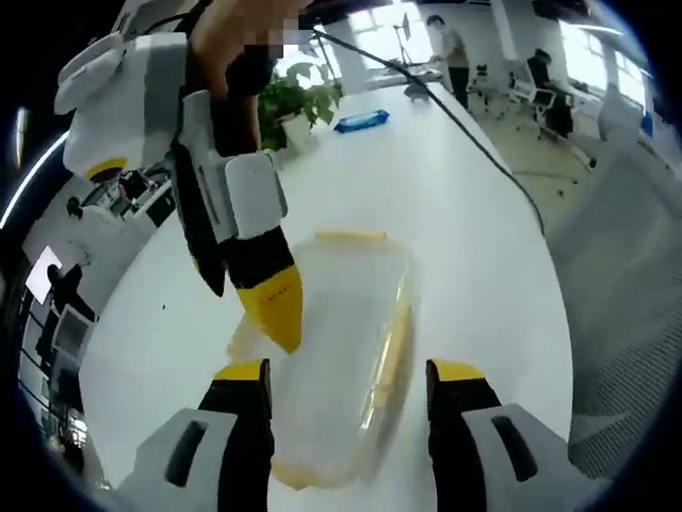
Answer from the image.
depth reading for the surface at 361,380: 171 mm
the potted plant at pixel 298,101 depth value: 528 mm
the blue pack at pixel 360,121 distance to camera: 630 mm
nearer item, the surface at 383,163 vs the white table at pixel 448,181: the white table at pixel 448,181
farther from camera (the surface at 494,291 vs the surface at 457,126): the surface at 457,126
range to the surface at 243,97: 67 mm
